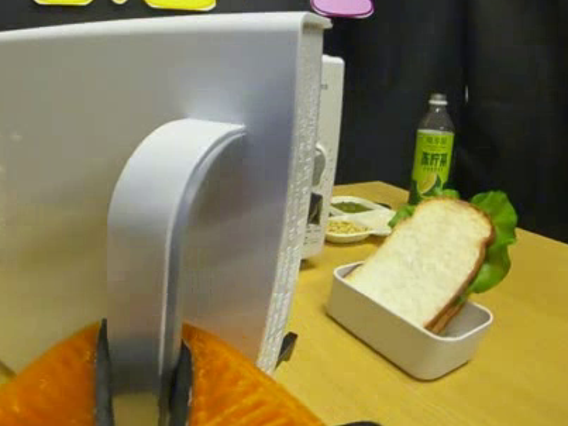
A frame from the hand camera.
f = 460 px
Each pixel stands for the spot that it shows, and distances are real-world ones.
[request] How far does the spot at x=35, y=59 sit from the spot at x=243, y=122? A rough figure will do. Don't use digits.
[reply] nine centimetres
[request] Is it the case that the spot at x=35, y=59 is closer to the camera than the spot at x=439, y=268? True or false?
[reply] true
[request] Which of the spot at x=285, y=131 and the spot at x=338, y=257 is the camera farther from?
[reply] the spot at x=338, y=257
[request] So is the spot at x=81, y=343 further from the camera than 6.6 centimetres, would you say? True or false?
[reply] true
